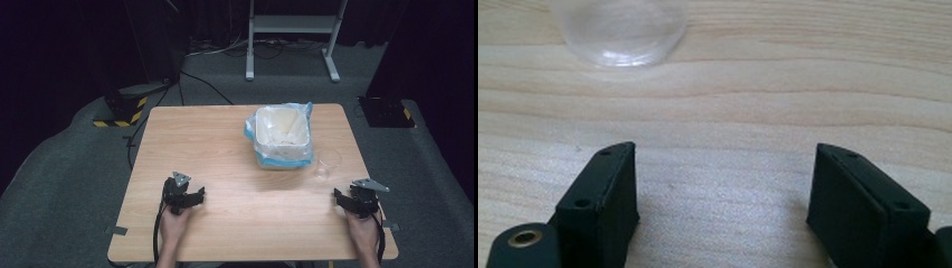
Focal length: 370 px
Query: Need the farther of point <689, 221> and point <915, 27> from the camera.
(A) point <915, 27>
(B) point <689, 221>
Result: (A) point <915, 27>
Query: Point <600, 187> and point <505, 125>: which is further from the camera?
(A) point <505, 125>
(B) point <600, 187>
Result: (A) point <505, 125>
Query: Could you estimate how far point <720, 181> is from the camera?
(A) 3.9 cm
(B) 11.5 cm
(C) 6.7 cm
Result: (B) 11.5 cm
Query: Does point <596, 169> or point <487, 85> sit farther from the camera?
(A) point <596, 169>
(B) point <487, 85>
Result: (B) point <487, 85>
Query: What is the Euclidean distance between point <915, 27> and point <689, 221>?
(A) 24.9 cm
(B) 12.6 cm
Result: (B) 12.6 cm
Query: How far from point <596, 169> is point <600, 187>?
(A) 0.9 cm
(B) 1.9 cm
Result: (A) 0.9 cm
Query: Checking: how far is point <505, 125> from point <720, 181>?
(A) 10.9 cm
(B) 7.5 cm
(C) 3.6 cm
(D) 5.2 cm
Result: (B) 7.5 cm
